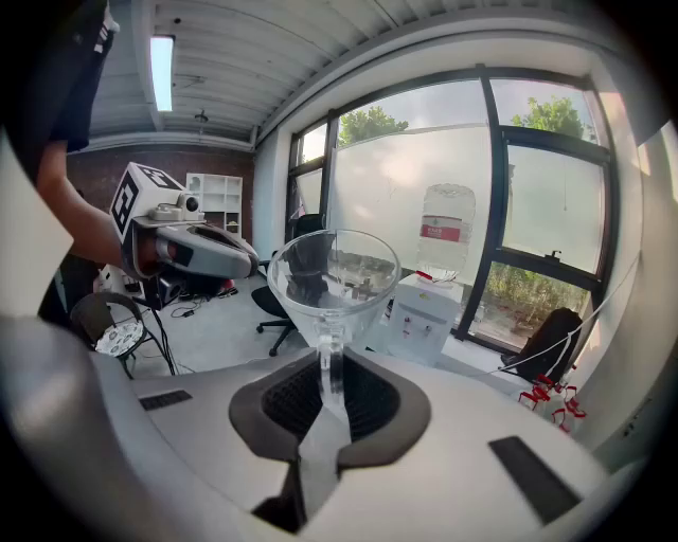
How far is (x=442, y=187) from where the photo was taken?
0.601 m

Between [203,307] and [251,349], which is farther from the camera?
[203,307]

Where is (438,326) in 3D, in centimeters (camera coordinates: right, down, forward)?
(45.5, 28.1, 64.6)

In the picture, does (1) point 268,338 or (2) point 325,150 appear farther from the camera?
(2) point 325,150

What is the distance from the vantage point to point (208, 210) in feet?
7.423

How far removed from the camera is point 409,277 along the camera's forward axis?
32.47 inches

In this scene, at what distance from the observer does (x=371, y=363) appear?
8.1 cm

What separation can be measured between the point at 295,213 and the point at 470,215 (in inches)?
96.15

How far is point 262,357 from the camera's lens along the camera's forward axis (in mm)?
1139

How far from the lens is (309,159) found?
210.7cm

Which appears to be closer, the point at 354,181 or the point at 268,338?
the point at 268,338

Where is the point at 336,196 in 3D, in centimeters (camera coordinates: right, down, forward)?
(-4.2, -85.0, 184.3)

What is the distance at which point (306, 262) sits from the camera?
0.420 feet

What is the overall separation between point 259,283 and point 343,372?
2855mm

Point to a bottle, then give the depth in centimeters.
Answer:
[445,245], 62.1 centimeters

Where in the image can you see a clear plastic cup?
(333, 276)

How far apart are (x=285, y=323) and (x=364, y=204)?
56.62 inches

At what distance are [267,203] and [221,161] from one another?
135.5 centimetres

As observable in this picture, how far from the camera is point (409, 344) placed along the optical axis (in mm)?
770
